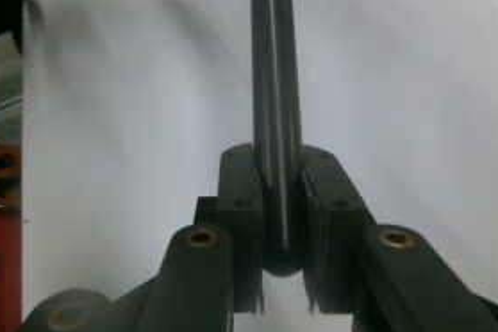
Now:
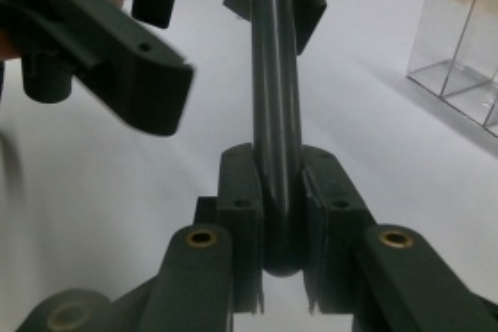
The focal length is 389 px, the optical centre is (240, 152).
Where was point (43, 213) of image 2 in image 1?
[75, 117]
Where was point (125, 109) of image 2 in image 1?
moved
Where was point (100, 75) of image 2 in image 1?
moved
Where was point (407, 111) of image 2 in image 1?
out of view
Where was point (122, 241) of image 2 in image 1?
[150, 143]
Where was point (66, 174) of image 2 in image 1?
[96, 79]
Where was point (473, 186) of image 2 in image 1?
out of view
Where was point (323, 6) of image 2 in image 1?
moved
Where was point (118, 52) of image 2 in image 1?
moved
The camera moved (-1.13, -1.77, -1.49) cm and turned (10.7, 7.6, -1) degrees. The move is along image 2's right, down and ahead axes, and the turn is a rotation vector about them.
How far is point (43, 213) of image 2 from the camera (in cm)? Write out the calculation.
Match in image 1: (75, 117)
Lens distortion: small
Without the rotation = (75, 117) rotated by (-10.7, -7.6, 1) degrees = (10, 187)
Shift in x = 10 - 43 = -33 px
Pixels from centre = 10 - 240 = -230 px
Depth = (focal length * move right - pixels from centre * move ahead) / shift = (389 * (-1.13) - (-230) * (-1.49)) / (-33) = (-439.57 - 342.7) / (-33) = -782.27 / (-33) = 23.7 cm
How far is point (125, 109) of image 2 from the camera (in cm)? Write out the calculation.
Match in image 1: it moved, so can't triangulate
Depth by eye: about 9.0 cm
